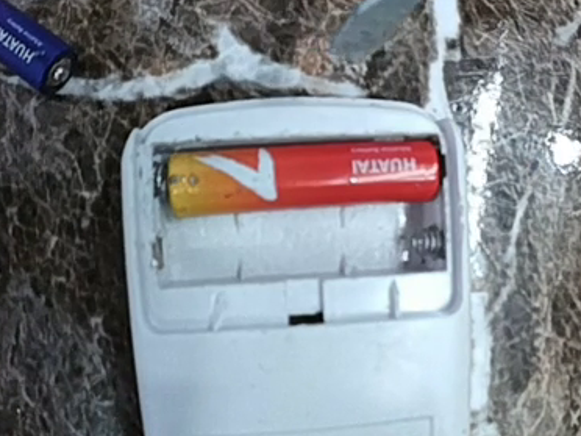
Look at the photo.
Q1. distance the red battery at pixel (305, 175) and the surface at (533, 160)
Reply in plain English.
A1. roughly 0.048 meters

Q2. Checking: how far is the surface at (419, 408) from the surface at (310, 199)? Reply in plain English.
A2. The distance is about 0.037 meters.

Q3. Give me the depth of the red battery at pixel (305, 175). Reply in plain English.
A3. 0.082 meters or so.

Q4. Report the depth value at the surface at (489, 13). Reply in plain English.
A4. Its depth is about 0.097 meters.

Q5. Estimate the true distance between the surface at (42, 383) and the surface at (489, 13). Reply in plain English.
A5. Approximately 0.114 meters.

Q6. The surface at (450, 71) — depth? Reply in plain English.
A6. About 0.097 meters.

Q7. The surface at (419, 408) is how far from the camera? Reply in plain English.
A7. The surface at (419, 408) sits about 0.077 meters away.

